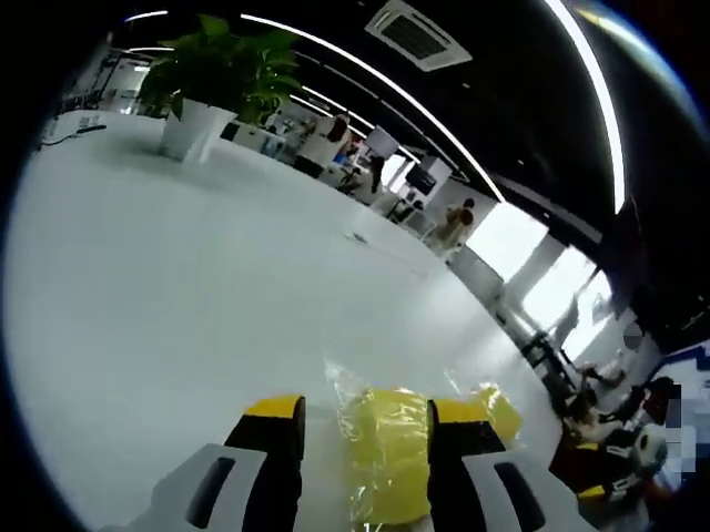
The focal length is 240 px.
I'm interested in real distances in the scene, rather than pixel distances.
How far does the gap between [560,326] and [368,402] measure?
1041mm

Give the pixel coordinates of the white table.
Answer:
(145, 288)

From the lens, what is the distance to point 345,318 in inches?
10.06

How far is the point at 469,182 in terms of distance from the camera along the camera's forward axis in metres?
5.530

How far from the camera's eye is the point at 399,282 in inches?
18.46

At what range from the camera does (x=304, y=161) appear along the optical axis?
7.285 feet

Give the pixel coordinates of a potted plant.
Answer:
[212,94]

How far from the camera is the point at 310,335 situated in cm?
20.1

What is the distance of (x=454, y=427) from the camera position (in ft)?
0.244

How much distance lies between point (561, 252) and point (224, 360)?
17.197 ft

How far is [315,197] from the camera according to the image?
24.73 inches

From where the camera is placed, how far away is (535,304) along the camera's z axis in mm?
3720

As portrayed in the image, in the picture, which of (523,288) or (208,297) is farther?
(523,288)

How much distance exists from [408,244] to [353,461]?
86.1 cm

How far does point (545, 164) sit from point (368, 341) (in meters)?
3.941

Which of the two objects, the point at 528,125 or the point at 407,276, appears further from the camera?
the point at 528,125

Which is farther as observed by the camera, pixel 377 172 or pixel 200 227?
pixel 377 172

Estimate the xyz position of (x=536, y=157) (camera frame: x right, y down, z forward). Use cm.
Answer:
(255.5, -199.0, 243.6)

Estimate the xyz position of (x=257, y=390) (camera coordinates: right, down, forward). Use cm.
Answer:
(-7.0, 6.4, 12.8)
